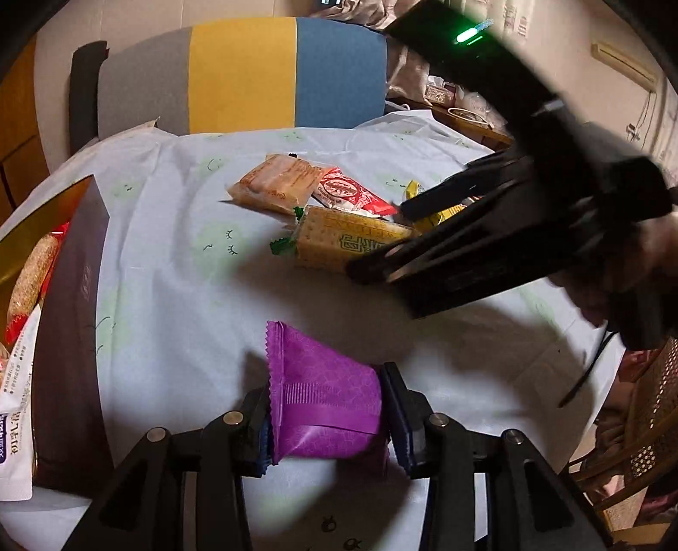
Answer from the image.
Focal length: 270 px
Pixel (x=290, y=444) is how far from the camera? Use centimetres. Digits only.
7.1
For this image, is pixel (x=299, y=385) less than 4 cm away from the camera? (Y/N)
N
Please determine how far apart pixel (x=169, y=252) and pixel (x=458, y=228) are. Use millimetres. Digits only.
187
